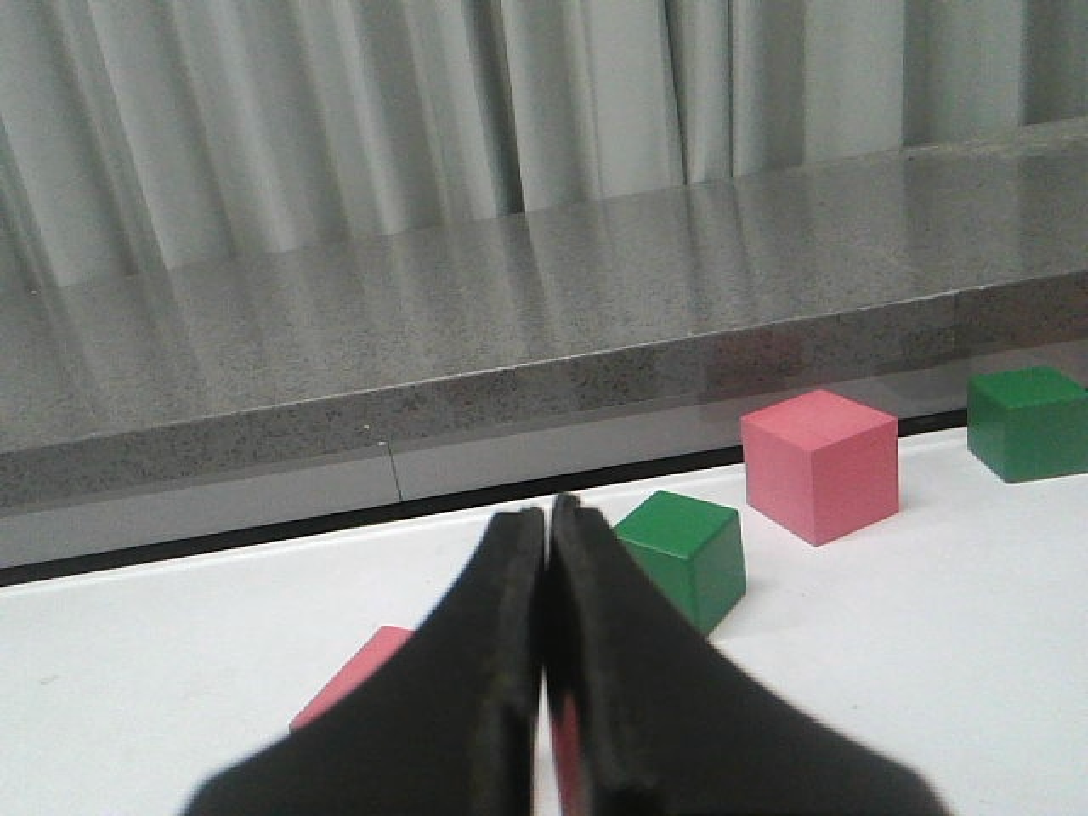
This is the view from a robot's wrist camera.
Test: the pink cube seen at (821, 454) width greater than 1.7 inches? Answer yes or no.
yes
